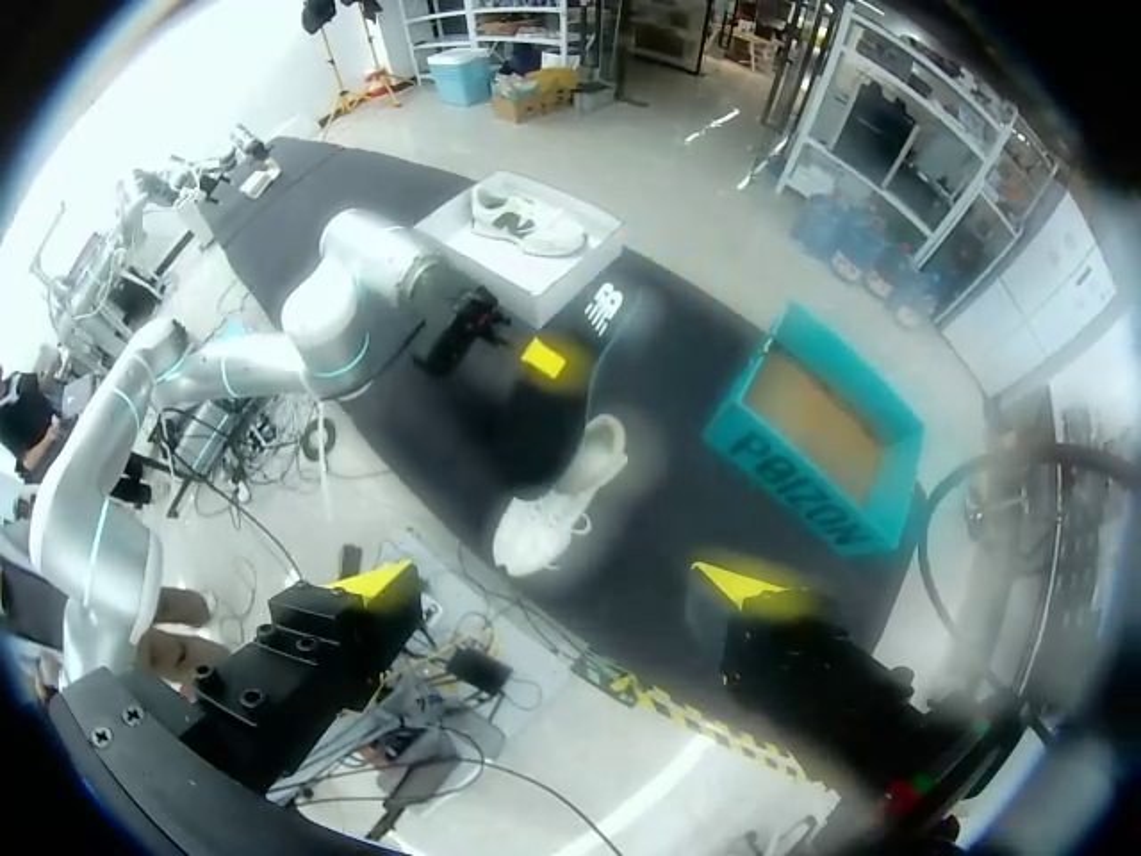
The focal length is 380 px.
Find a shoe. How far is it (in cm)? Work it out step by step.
Pixel: (537, 530)
Edge pixels: (500, 566), (625, 441)
Apparent size = √((625 - 500)² + (566 - 441)²) = 177 px
Physical size ≈ 26.4 cm
Distance = focal length × physical size / apparent size = 380 × 26.4 / 177 = 56.7 cm
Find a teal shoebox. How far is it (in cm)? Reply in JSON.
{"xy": [810, 423], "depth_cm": 64.9}
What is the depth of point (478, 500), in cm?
62.1
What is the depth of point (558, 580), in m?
0.58
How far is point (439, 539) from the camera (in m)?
1.31
